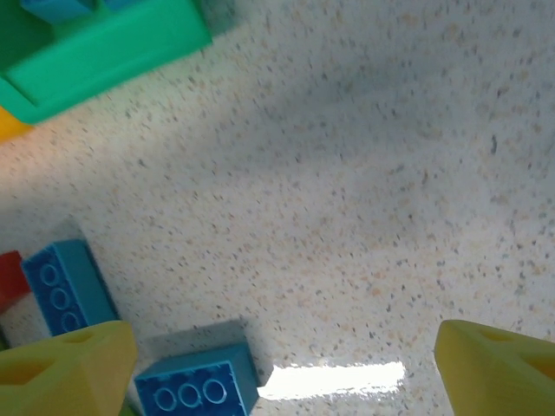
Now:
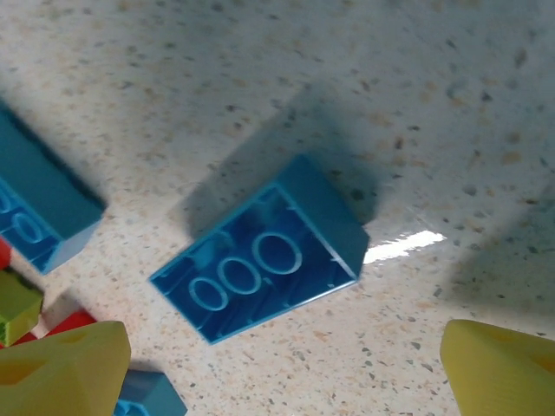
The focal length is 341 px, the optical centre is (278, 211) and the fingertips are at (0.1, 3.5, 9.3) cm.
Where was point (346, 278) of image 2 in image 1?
[242, 414]
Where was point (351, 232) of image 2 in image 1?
[252, 389]
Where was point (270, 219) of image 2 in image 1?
[217, 373]
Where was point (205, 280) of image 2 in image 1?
[168, 390]
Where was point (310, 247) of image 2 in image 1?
[230, 393]
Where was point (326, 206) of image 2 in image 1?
[245, 375]
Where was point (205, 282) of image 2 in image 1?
[168, 392]
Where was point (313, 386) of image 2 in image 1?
out of view
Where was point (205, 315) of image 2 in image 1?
[154, 409]
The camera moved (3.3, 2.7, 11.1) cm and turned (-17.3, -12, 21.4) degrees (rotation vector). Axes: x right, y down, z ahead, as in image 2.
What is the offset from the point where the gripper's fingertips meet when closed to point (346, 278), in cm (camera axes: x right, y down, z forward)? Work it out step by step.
In image 1: (242, 414)
Lens distortion: small, but the point shifts too little to triangulate reliably
Depth ≈ 8.3 cm
Right of the camera = (x − centre x) × depth ÷ focal length = (346 − 278) × 8.3 ÷ 341 = 1.7 cm
Down from the camera = (y − centre y) × depth ÷ focal length = (278 − 211) × 8.3 ÷ 341 = 1.6 cm
From the fingertips = (right, down, depth) − fingertips = (1.7, 1.6, 8.3) − (0.1, 3.5, 9.3) = (1.6, -1.9, -1.0) cm
Between the fingers? no
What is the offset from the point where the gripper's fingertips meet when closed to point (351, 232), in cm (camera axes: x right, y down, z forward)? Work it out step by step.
In image 1: (252, 389)
Lens distortion: too large to triangulate
Depth ≈ 9.1 cm
Right of the camera = (x − centre x) × depth ÷ focal length = (351 − 278) × 9.1 ÷ 341 = 1.9 cm
Down from the camera = (y − centre y) × depth ÷ focal length = (232 − 211) × 9.1 ÷ 341 = 0.6 cm
From the fingertips = (right, down, depth) − fingertips = (1.9, 0.6, 9.1) − (0.1, 3.5, 9.3) = (1.8, -2.9, -0.2) cm
Between the fingers? no
